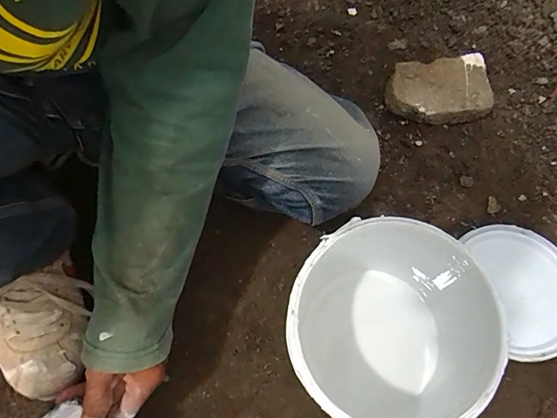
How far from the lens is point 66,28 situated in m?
0.278

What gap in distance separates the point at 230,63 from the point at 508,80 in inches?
21.22

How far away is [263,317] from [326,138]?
0.797ft

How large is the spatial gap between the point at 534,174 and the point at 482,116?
0.396 ft

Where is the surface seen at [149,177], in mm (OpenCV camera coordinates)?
(-107, -26, 343)

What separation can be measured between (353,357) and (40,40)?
420 mm

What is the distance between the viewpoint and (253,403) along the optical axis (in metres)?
0.474

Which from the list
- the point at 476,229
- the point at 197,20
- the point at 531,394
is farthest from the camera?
the point at 476,229

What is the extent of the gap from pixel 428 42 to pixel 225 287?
0.538 meters

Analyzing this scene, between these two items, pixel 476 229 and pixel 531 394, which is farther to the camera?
pixel 476 229

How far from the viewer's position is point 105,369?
1.185ft

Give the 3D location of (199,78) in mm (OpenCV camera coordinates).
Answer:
(-61, -102, 319)

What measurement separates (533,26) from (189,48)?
2.140 feet

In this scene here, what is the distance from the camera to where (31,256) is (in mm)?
420

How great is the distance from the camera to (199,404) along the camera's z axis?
1.553ft

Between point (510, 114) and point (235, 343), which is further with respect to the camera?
point (510, 114)

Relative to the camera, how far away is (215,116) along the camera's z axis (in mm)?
338

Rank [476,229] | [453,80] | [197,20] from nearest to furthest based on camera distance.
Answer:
[197,20], [476,229], [453,80]

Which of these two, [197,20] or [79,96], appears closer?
[197,20]

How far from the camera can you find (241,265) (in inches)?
21.43

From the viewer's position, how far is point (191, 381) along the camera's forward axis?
0.483 metres

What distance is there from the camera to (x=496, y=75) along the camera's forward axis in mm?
645

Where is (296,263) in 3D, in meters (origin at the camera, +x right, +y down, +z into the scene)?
(0.026, 0.074, 0.531)
